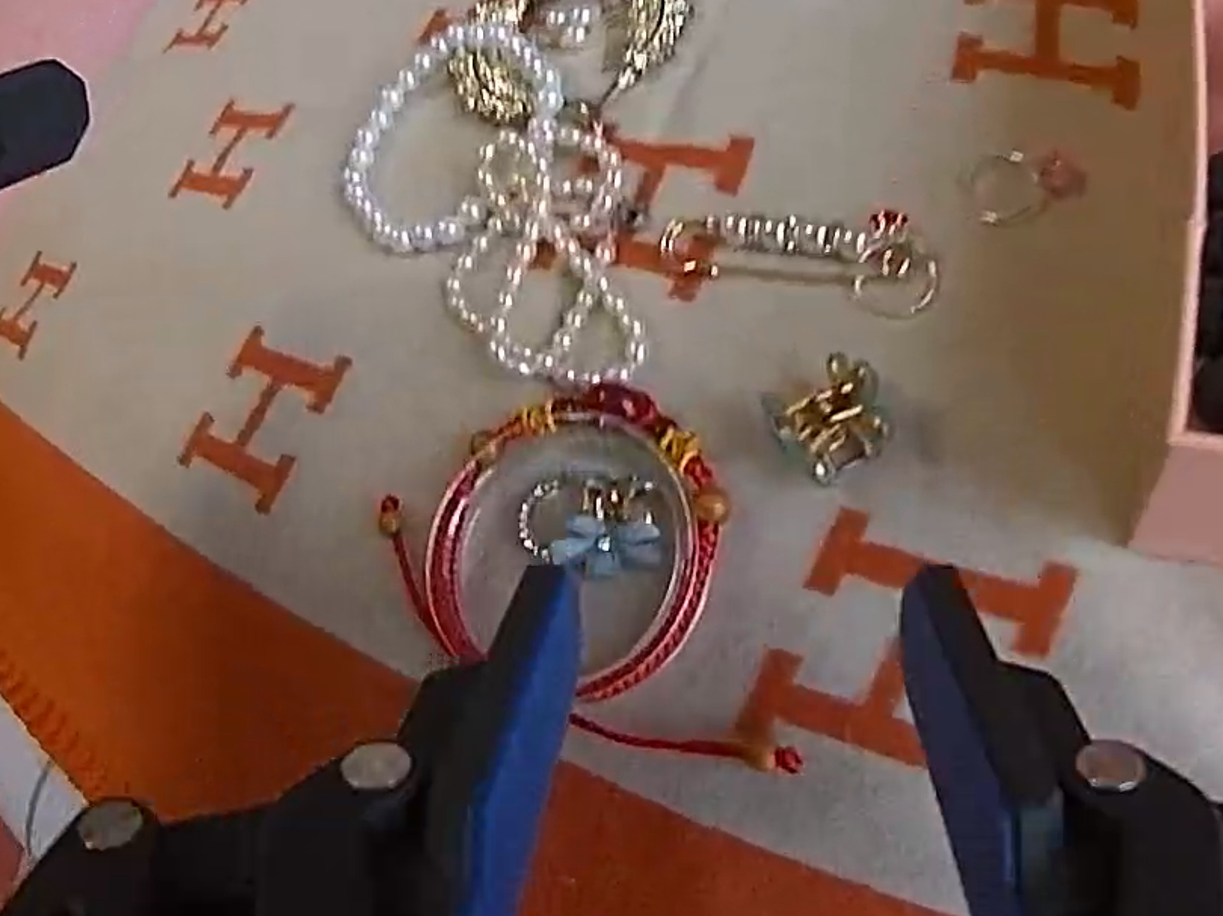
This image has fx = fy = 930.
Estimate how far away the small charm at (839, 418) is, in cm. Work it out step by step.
Physical span: about 1.9 cm
Endpoints: (799, 456), (876, 384)
Span in the image = sqrt((876 - 799)^2 + (456 - 384)^2) = 105 px
Distance from the camera = focal length * physical span / span in the image = 930 * 1.9 / 105 = 16.8 cm
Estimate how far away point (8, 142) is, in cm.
11.6
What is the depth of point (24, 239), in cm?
31.6
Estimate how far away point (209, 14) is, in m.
0.349
